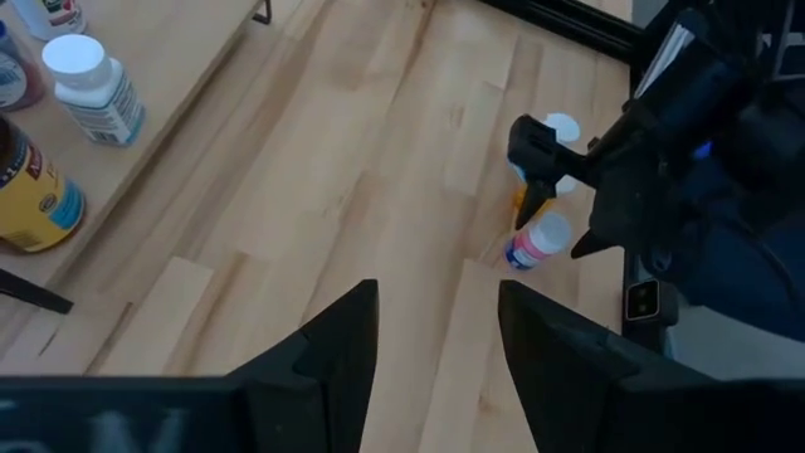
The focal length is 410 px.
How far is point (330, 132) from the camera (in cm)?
47.8
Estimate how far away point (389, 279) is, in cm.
42.2
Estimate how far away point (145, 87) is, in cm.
39.6
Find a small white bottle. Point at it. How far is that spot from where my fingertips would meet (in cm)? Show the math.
Where the fingertips would meet: pixel (443, 301), depth ≈ 11.0 cm
Small white bottle: pixel (96, 93), depth ≈ 31.4 cm
Forward = object depth - fingertip depth = 31.4 - 11.0 = 20.4 cm
Right of the fingertips ≈ -25.1 cm
Down from the fingertips ≈ -12.5 cm
Straight-line distance = √(forward² + right² + down²) = √(20.4² + (-25.1)² + (-12.5)²) = 34.7 cm
